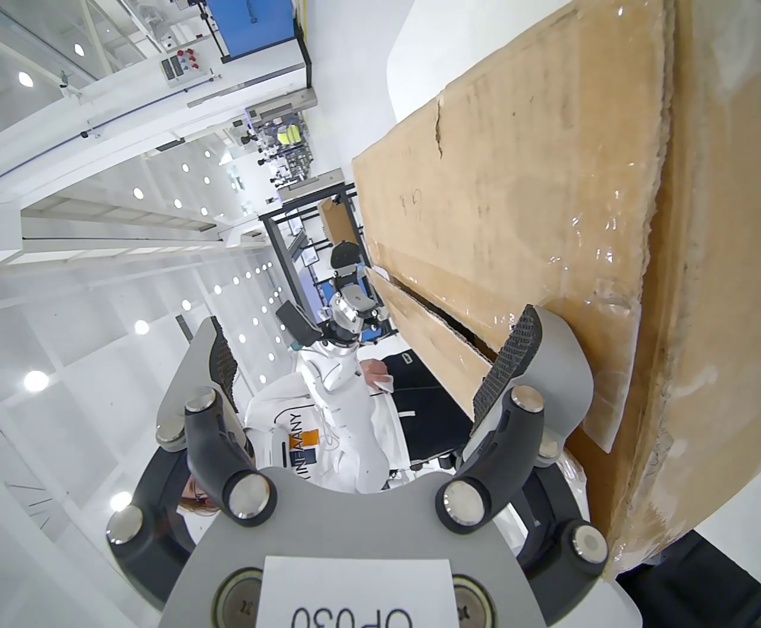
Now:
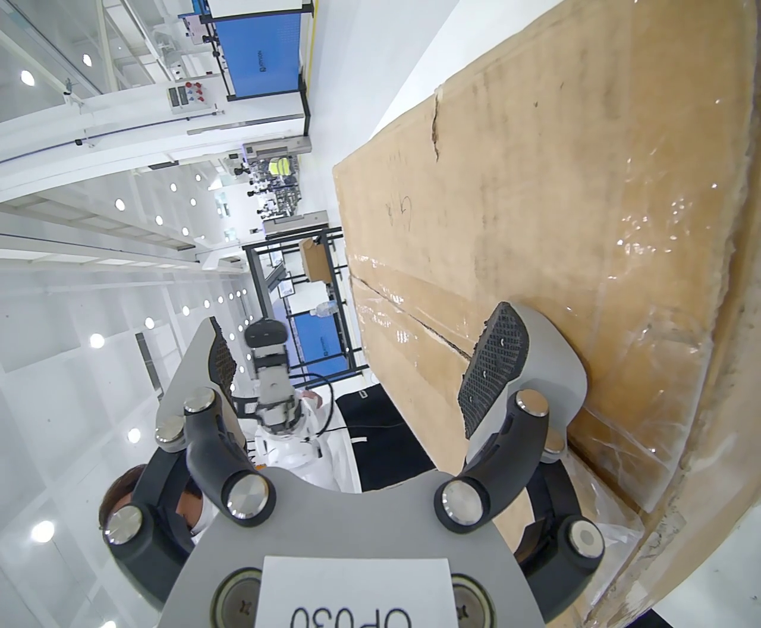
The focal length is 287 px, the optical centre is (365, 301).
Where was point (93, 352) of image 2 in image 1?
[140, 338]
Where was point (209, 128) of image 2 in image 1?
[209, 97]
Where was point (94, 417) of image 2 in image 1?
[153, 396]
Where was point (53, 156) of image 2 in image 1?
[63, 152]
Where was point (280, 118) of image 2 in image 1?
[279, 71]
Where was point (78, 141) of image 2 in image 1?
[84, 134]
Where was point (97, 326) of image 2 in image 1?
[139, 313]
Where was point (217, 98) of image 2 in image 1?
[212, 62]
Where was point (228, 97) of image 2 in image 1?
[223, 59]
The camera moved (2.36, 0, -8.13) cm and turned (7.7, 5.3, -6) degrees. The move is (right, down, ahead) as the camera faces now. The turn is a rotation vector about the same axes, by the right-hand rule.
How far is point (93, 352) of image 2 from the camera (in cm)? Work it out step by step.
In image 1: (140, 338)
Lens distortion: too large to triangulate
Depth ≈ 398.4 cm
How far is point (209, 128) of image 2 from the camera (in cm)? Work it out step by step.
In image 1: (209, 97)
Lens distortion: small
With the camera's turn undone = (209, 97) rotated by (-7.7, -5.3, 6) degrees = (208, 126)
Disparity in y = 126 - 128 = -2 px, too small to triangulate
Depth ≈ 366.9 cm
